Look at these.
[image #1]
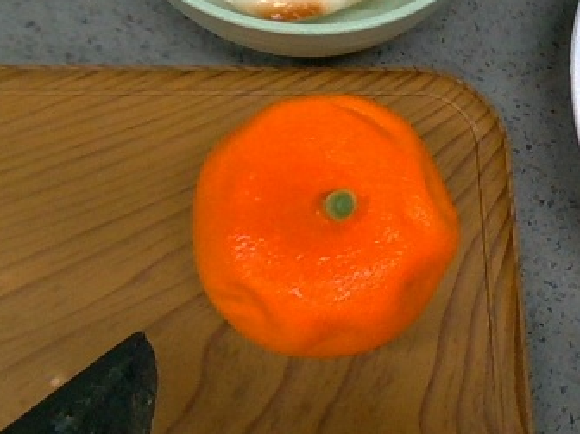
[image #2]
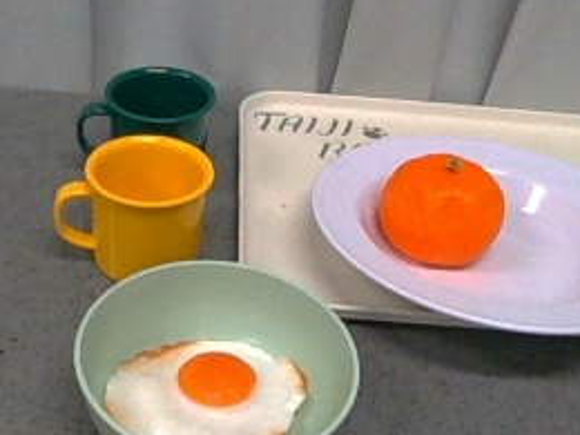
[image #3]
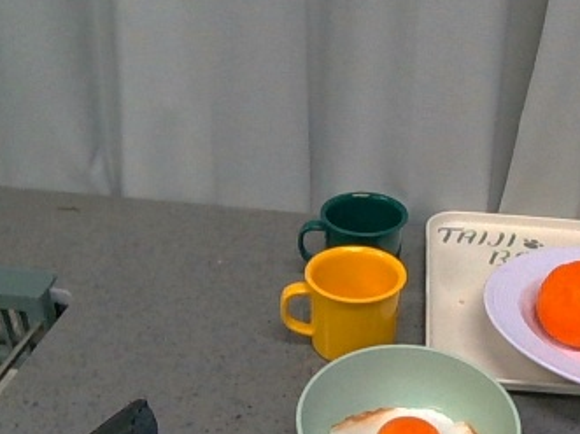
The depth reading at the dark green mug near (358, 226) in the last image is 25.2 inches.
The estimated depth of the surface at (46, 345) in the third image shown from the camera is 22.6 inches.
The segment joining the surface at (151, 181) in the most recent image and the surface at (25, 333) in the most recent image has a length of 8.8 inches.
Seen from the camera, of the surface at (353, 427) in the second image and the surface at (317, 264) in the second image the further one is the surface at (317, 264) in the second image.
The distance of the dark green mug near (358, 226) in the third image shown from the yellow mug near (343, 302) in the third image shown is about 5.9 inches.
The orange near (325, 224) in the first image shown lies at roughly 6.7 inches from the camera.
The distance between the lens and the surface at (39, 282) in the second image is 21.0 inches.
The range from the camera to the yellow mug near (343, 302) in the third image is 19.7 inches.
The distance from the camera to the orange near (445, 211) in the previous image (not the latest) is 21.9 inches.
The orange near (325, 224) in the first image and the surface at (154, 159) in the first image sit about 3.4 inches from each other.
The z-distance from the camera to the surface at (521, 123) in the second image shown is 29.9 inches.
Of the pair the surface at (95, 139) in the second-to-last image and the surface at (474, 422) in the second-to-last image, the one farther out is the surface at (95, 139) in the second-to-last image.
